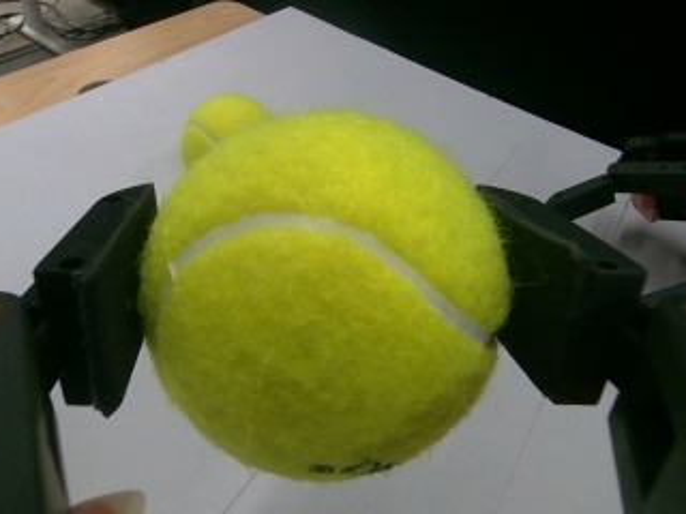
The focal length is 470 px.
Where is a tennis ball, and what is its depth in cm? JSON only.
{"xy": [324, 281], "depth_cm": 7.2}
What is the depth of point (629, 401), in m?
0.073
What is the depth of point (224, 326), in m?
0.077
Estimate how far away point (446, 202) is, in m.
0.079
